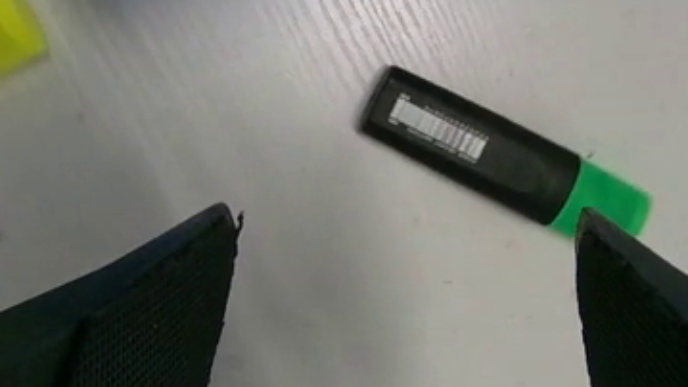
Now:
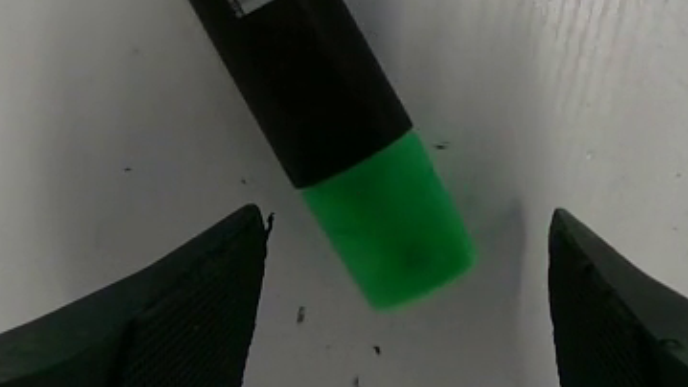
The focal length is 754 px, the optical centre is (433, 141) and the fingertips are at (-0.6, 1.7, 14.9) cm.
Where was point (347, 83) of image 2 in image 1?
[544, 158]
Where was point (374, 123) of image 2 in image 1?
[567, 168]
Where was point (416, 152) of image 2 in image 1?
[590, 167]
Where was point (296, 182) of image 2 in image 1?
[545, 223]
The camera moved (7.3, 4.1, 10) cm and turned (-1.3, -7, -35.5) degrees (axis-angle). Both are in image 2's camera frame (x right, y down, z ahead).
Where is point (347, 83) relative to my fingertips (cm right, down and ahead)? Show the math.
Match in image 1: (544, 158)
Lens distortion: small
With the camera's turn undone = (544, 158) rotated by (1.3, 7, 35.5) degrees = (608, 233)
Parallax in x = 608 - 347 = 261 px
Pixels from centre = 608 - 433 = 175 px
Depth = (focal length · move right - pixels from centre · move ahead) / parallax = (754 · 7.3 - 175 · 10) / 261 = (5504.2 - 1750) / 261 = 3754.2 / 261 = 14.4 cm
Right of the camera = (x - centre x) · depth / focal length = (347 - 433) · 14.4 / 754 = -1.6 cm
Down from the camera = (y - centre y) · depth / focal length = (83 - 141) · 14.4 / 754 = -1.1 cm
From the fingertips = (right, down, depth) - fingertips = (-1.6, -1.1, 14.4) - (-0.6, 1.7, 14.9) = (-1.0, -2.8, -0.5) cm
Between the fingers? no
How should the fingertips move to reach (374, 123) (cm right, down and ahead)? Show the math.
Match in image 1: (567, 168)
Lens distortion: small
With the camera's turn undone = (567, 168) rotated by (1.3, 7, 35.5) degrees = (621, 255)
Parallax in x = 621 - 374 = 247 px
Pixels from centre = 621 - 433 = 188 px
Depth = (focal length · move right - pixels from centre · move ahead) / parallax = (754 · 7.3 - 188 · 10) / 247 = (5504.2 - 1880) / 247 = 3624.2 / 247 = 14.7 cm
Right of the camera = (x - centre x) · depth / focal length = (374 - 433) · 14.7 / 754 = -1.2 cm
Down from the camera = (y - centre y) · depth / focal length = (123 - 141) · 14.7 / 754 = -0.4 cm
From the fingertips = (right, down, depth) - fingertips = (-1.2, -0.4, 14.7) - (-0.6, 1.7, 14.9) = (-0.6, -2.1, -0.2) cm
Between the fingers? maybe
